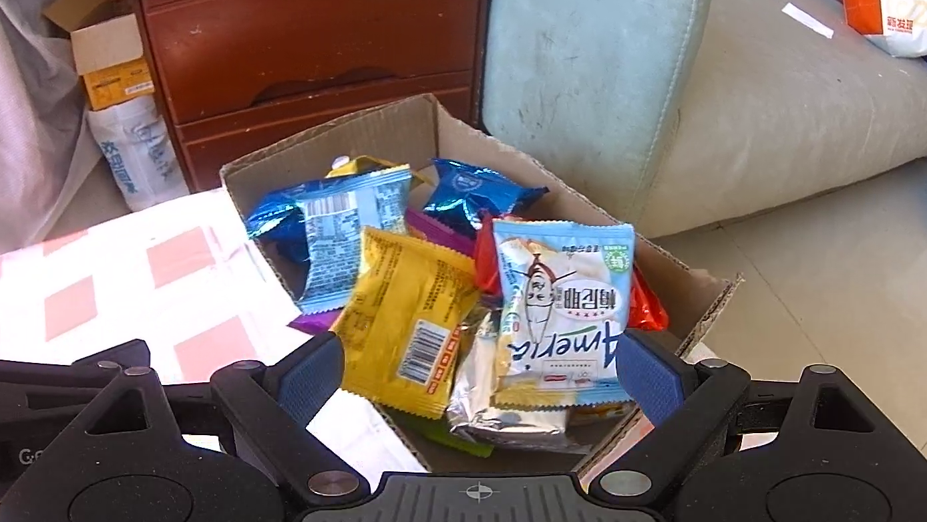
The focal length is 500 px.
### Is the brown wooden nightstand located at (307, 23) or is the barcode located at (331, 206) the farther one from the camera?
the brown wooden nightstand

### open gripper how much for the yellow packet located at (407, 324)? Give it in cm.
approx. 6.0cm

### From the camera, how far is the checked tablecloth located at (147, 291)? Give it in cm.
approx. 32.2cm

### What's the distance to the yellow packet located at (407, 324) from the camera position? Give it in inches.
approx. 8.7in

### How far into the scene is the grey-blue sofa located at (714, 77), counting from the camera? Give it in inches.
approx. 20.7in

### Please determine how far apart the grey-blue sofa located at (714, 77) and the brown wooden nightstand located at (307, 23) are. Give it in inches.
approx. 19.4in

